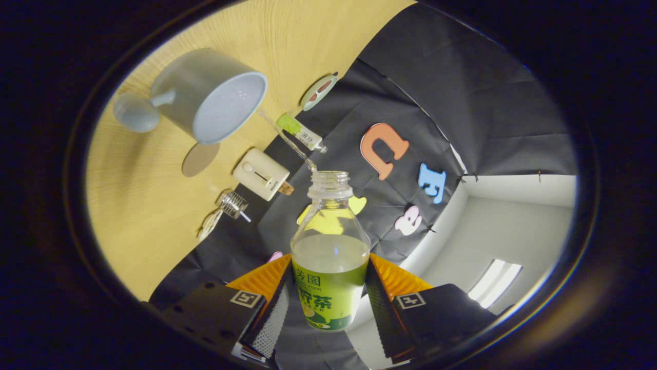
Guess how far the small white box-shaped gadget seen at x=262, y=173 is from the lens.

0.488 metres

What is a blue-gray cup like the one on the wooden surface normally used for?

It is normally used for holding drinks.

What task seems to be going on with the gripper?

Pouring from a bottle into a cup

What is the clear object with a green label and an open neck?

A plastic drink bottle

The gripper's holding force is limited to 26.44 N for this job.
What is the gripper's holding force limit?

26.44 N

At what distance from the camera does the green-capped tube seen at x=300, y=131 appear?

0.515 metres

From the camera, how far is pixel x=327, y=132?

0.782 metres

